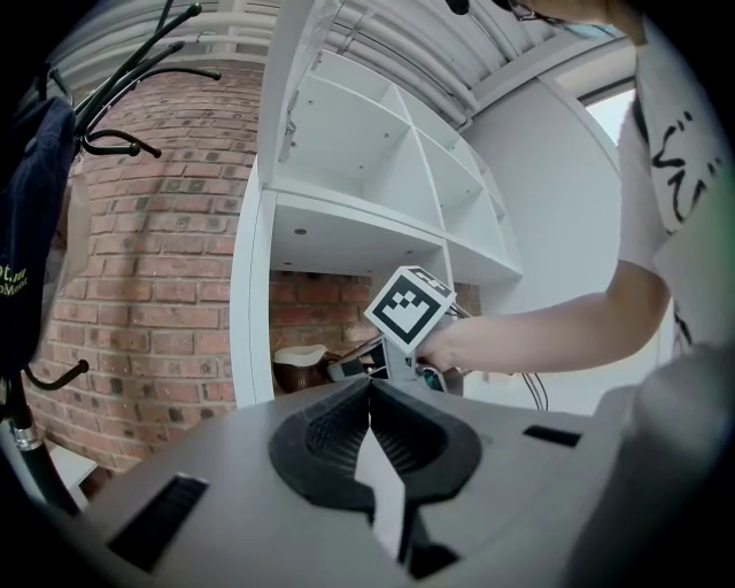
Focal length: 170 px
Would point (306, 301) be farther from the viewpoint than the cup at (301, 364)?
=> yep
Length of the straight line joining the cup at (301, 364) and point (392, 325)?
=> 15.9 centimetres
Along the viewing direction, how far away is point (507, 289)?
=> 71.6 centimetres
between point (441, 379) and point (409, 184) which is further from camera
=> point (409, 184)
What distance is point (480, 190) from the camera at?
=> 54.9 centimetres
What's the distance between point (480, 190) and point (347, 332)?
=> 72.2 centimetres
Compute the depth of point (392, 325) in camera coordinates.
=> 17.2 centimetres
